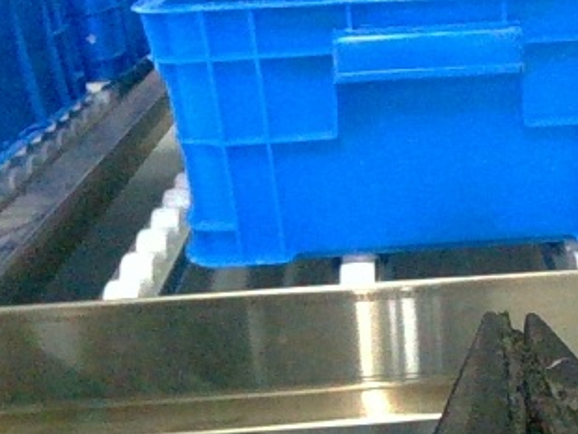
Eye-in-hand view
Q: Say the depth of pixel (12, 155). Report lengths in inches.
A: Somewhere near 27.2 in.
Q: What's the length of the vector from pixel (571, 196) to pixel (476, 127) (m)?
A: Looks like 0.076 m.
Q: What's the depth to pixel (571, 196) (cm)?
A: About 43.0 cm from the camera.
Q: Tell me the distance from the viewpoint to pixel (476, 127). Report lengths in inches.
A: It's roughly 16.3 in from the lens.
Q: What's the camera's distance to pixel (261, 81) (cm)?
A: 41.1 cm or so.
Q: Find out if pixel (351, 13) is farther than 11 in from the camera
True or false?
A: True.
